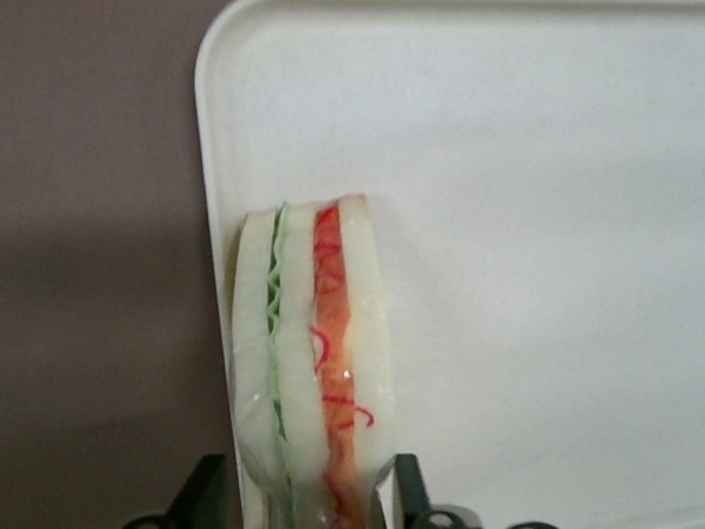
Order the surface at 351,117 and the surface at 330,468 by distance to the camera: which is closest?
the surface at 330,468
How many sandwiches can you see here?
Just one sandwich
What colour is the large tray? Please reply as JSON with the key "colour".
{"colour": "white"}
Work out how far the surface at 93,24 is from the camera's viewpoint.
about 0.194 m
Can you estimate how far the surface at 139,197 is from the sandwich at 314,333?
about 0.103 m
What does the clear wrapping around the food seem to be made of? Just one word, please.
Plastic
